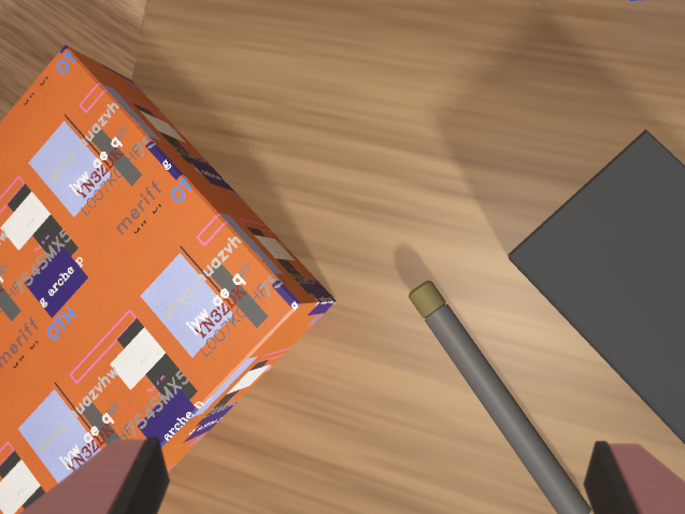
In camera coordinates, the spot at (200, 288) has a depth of 17.9 cm.
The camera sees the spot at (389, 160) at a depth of 20.0 cm.
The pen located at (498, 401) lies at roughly 17.6 cm from the camera.
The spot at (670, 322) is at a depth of 14.4 cm.
